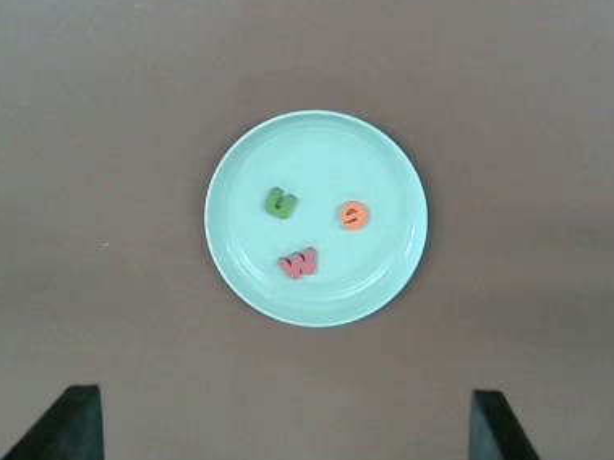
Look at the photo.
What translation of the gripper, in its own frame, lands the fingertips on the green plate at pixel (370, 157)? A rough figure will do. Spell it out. Five centimetres to the right / three centimetres up / forty centimetres forward.
